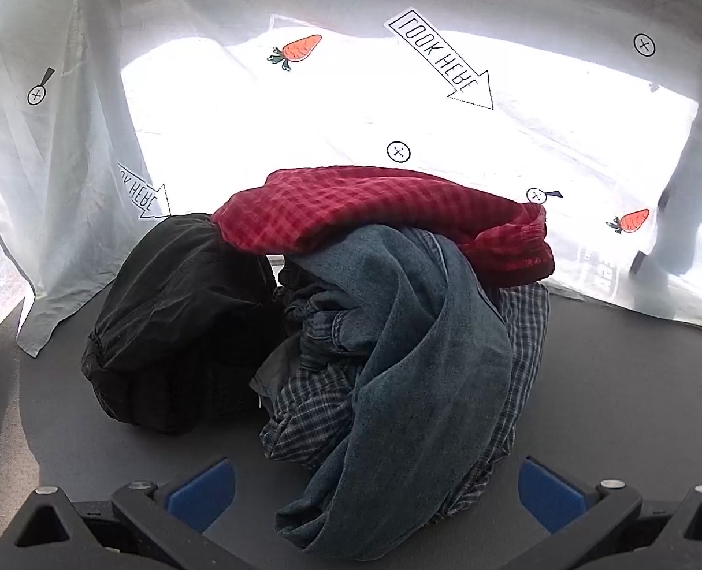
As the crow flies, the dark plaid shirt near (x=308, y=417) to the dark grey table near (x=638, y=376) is 45.4 cm.
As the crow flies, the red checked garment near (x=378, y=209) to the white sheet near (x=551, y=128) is 27.0 cm.
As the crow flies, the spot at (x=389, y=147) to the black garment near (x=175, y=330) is 34.0 cm.
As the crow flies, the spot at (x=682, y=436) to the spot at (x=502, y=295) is 32.4 cm.
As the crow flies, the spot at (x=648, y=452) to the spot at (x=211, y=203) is 68.8 cm.
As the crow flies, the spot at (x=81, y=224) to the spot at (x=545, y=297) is 66.7 cm.
